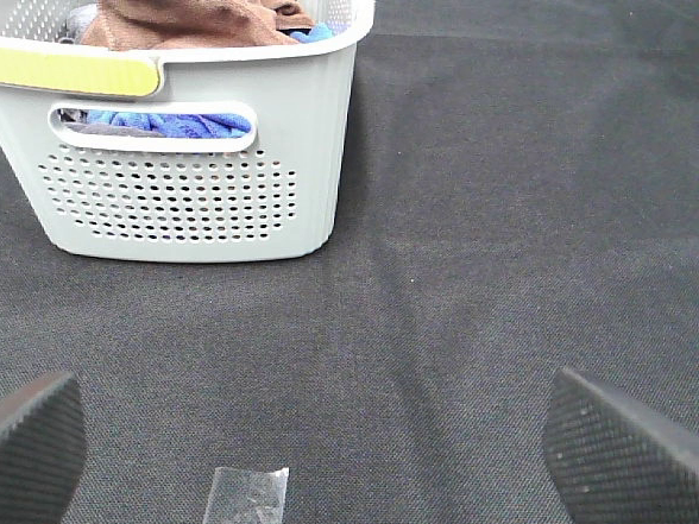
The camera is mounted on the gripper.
Input: The blue cloth seen at (x=225, y=125) sits on which side of the fingers, left or right?
Output: left
Input: The blue cloth seen at (x=225, y=125): does the gripper go up or down in its camera picture to point straight at it?
Output: up
Input: How much reach is still needed along the approach axis to get level with the basket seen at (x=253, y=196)?
Output: roughly 29.7 cm
Input: How far do I need to slide sideways to line up with the basket?
Output: left by 3.9 cm
